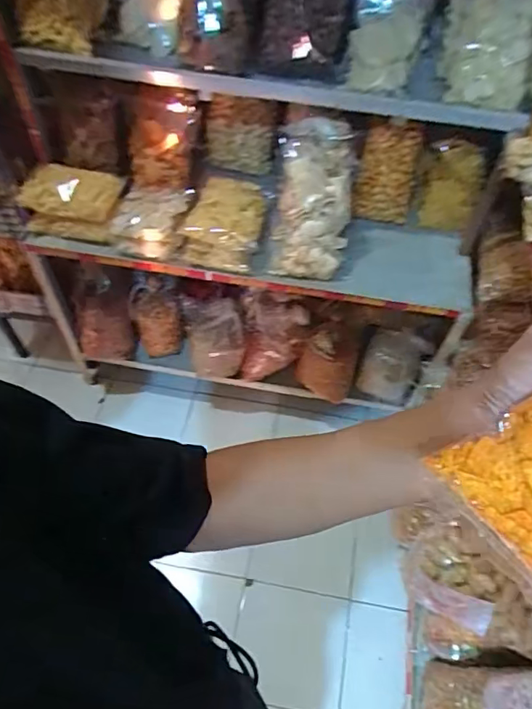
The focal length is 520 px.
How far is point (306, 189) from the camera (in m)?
1.118
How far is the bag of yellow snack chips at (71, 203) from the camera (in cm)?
121.6
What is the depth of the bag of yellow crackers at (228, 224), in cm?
119.6
